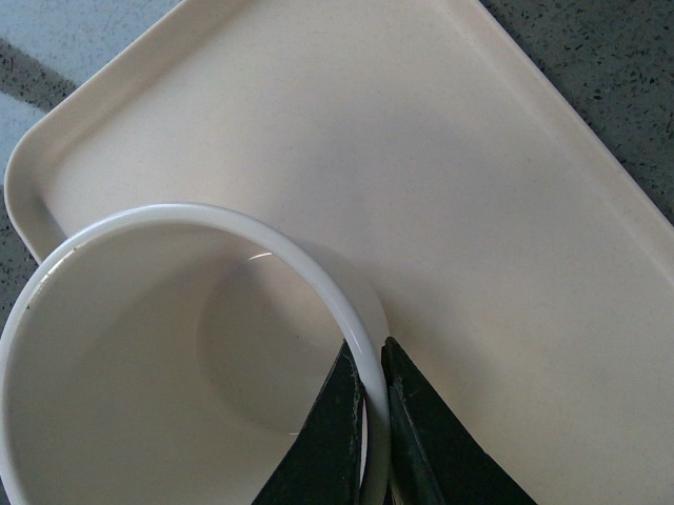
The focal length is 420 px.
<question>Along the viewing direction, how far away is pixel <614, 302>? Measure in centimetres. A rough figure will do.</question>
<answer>17 centimetres.</answer>
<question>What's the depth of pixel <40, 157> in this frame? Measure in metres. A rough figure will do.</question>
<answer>0.19 metres.</answer>
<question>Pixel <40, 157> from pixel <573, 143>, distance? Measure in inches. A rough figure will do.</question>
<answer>9 inches.</answer>
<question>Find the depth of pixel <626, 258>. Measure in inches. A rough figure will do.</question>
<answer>7 inches.</answer>
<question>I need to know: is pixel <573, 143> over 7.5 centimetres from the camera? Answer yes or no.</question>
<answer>Yes.</answer>
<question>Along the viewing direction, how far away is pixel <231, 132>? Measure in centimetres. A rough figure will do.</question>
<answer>19 centimetres.</answer>
